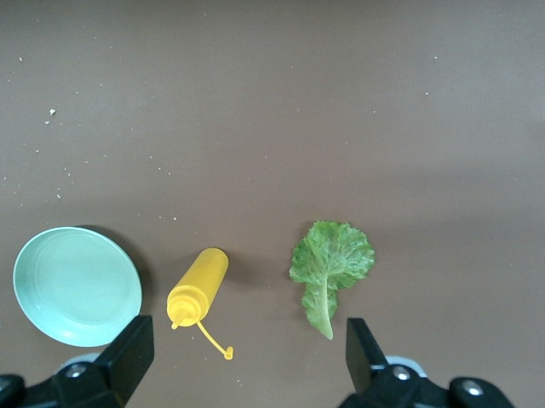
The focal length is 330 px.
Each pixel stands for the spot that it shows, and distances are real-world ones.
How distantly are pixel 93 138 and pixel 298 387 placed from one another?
506mm

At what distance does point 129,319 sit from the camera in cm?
51.2

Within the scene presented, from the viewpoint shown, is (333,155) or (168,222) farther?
(168,222)

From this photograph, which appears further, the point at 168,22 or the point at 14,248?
the point at 14,248

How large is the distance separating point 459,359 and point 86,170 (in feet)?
2.12

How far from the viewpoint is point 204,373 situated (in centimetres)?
54.9

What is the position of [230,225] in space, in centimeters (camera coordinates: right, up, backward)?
(-6.5, -3.0, -48.9)

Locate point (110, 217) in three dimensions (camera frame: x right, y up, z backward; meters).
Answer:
(-0.247, -0.018, -0.494)

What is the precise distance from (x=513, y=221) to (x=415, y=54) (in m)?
0.27

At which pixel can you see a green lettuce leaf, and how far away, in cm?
(332, 264), 47.4 cm

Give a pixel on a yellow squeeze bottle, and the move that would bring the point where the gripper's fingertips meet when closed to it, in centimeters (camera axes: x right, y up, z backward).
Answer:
(201, 285), offset (-7.2, -3.1, -21.0)

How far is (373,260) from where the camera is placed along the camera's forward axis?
484mm

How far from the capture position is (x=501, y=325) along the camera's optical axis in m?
0.50

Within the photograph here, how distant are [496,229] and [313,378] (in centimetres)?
36.6

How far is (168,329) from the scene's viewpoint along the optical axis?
20.99 inches

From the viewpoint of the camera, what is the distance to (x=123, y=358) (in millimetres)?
119

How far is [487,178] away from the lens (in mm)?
456

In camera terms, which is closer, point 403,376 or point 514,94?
point 403,376

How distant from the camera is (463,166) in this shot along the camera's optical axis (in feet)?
1.49

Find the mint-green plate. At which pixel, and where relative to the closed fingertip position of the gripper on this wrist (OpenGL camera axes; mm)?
(77, 285), offset (-302, -67, -354)
